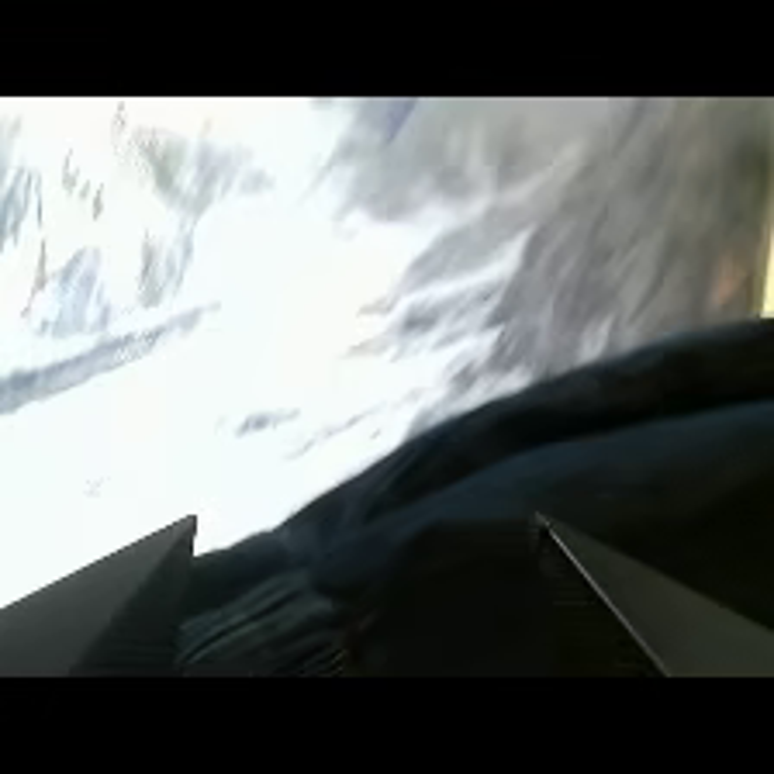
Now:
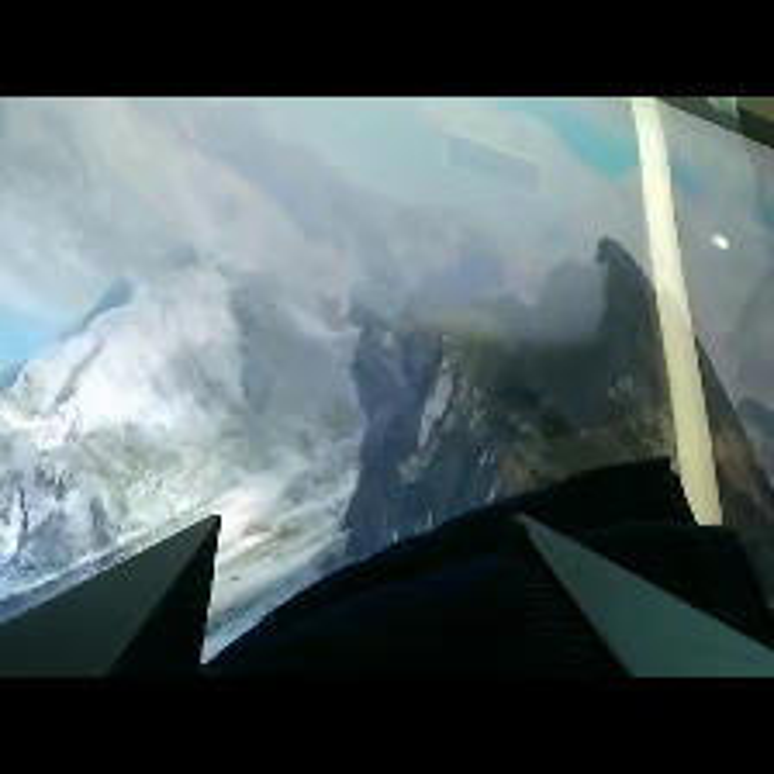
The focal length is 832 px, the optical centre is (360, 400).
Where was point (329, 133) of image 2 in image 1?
out of view
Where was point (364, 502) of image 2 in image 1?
[524, 292]
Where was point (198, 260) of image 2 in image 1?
out of view
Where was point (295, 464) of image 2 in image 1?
[435, 224]
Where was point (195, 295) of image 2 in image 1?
out of view
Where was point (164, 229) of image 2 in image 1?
out of view
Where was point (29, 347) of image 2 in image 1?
out of view
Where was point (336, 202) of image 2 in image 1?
out of view
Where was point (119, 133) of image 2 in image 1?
out of view
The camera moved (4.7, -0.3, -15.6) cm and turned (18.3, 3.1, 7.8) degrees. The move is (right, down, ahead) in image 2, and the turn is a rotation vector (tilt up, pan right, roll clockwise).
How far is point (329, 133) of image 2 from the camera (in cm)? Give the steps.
In image 1: out of view, so can't triangulate
Depth ≈ 63.2 cm
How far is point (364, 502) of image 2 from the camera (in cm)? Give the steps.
In image 1: (524, 292)
Lens distortion: small
With the camera's turn undone = (524, 292) rotated by (-18.3, -3.1, -7.8) degrees = (480, 541)
Disparity in x = 480 − 364 = 116 px
Pixels from centre = 480 − 360 = 120 px
Depth = (focal length × move right − pixels from centre × move ahead) / disparity = (832 × 4.7 − 120 × (-15.6)) / 116 = (3910.4 − (-1872)) / 116 = 5782.4 / 116 = 49.8 cm
